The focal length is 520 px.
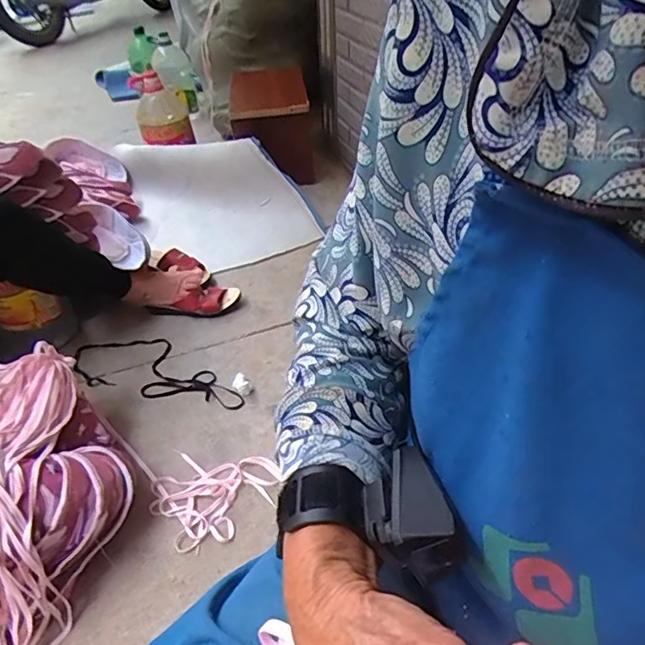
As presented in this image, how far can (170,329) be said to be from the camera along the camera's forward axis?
123.0 cm

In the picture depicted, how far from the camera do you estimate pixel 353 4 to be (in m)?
1.50

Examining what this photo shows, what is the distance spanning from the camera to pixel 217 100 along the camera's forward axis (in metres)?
2.03

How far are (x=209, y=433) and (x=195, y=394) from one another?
0.12 m

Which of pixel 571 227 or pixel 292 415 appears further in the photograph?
pixel 292 415

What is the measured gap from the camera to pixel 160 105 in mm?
1708

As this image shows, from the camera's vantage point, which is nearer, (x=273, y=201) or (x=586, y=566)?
(x=586, y=566)

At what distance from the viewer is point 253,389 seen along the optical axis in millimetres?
1059

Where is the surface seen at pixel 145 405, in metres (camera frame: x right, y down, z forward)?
(-0.361, 0.169, 1.059)

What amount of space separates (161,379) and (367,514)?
3.013 feet

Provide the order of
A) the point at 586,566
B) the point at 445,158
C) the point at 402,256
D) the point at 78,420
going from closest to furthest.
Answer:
the point at 586,566 < the point at 445,158 < the point at 402,256 < the point at 78,420

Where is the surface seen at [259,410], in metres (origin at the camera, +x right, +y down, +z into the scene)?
(-0.123, 0.173, 1.017)

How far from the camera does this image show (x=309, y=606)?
209mm

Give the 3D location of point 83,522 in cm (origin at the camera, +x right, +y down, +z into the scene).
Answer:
(-33.9, 28.4, 73.3)

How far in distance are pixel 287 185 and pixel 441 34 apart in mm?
1413

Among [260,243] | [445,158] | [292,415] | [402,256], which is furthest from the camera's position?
[260,243]

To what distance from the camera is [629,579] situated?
0.20 meters

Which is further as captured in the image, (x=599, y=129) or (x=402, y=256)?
(x=402, y=256)

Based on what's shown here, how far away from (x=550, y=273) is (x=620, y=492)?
3.42 inches

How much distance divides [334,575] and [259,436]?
76.5cm

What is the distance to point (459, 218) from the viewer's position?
242 mm

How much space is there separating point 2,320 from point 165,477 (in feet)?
1.81

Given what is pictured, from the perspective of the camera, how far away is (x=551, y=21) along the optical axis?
16.0cm
